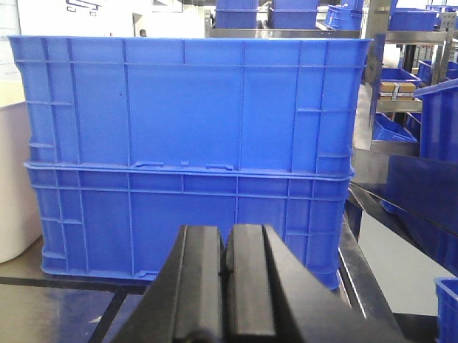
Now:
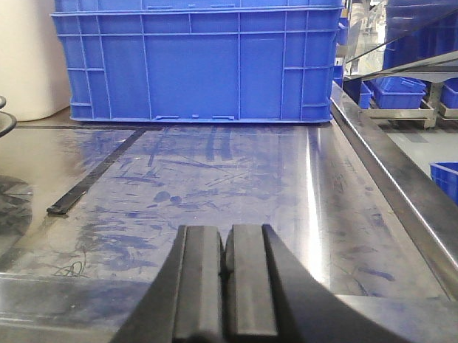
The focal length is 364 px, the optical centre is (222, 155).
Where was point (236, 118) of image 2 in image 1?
hidden
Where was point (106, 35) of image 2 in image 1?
[86, 189]
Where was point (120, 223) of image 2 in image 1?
out of view
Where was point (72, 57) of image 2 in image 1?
[47, 208]
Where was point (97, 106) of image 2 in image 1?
[72, 259]
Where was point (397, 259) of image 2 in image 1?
out of view
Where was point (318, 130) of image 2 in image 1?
hidden
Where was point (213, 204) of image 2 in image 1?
out of view
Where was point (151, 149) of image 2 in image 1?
out of view
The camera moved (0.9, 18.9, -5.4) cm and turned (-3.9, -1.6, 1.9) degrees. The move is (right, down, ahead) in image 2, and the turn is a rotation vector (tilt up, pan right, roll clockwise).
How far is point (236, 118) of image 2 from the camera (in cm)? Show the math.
In image 1: hidden, so can't triangulate
Depth by eye ≈ 55.5 cm
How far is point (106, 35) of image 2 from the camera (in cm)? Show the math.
In image 1: (86, 189)
Lens distortion: small
Corrected for the turn = (86, 189) rotated by (3.9, 1.6, -1.9) degrees = (99, 168)
Shift in y = 168 - 35 = 133 px
Pixels from centre = 168 - 155 = 13 px
Depth = (focal length * move down - pixels from centre * move ahead) / shift = (364 * 18.9 - 13 * (-5.4)) / 133 = (6879.6 - (-70.2)) / 133 = 6949.8 / 133 = 52.3 cm
